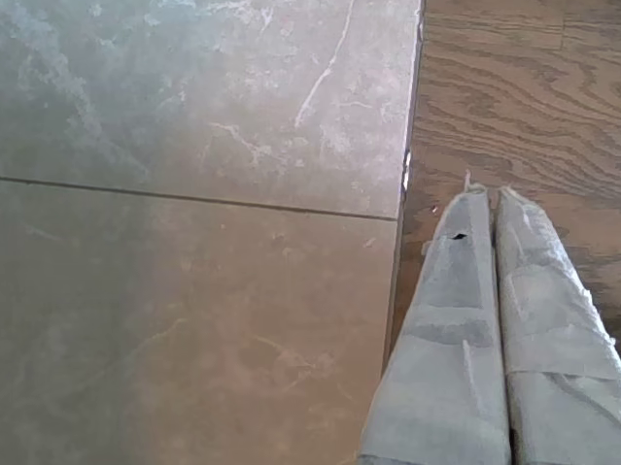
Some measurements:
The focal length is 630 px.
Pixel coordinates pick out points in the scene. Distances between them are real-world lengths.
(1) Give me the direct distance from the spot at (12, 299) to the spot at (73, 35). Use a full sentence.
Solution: The distance separating the spot at (12, 299) and the spot at (73, 35) is roughly 0.26 m.
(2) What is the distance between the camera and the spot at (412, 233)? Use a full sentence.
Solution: The z-distance from the camera to the spot at (412, 233) is 0.58 m.
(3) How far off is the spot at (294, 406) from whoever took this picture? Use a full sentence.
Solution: The range from the camera to the spot at (294, 406) is 0.60 m.
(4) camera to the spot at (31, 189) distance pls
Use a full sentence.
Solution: The distance between the lens and the spot at (31, 189) is 0.65 m.
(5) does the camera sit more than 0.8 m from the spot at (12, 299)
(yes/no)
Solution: No.
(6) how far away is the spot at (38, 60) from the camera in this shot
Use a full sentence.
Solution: The distance from the camera to the spot at (38, 60) is 0.65 m.
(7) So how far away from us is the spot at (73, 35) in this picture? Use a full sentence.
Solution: Measured from the camera, the spot at (73, 35) is 0.64 m away.
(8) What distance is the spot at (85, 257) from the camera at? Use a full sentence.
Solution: The spot at (85, 257) appears at a camera distance of 0.64 m.
